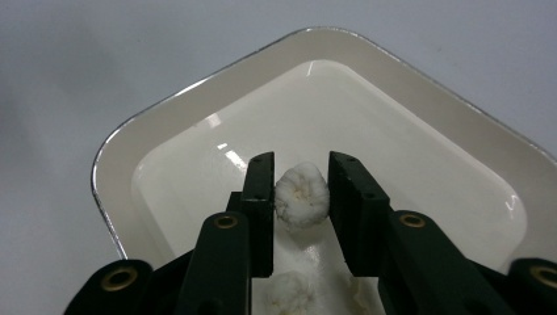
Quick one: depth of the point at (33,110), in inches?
About 6.4 in
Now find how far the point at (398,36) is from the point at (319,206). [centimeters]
About 15.1 cm
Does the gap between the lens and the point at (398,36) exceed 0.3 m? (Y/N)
N
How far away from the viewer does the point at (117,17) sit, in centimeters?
About 21.1 cm
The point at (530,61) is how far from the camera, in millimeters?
About 168 mm
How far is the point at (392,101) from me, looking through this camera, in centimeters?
About 15.1 cm
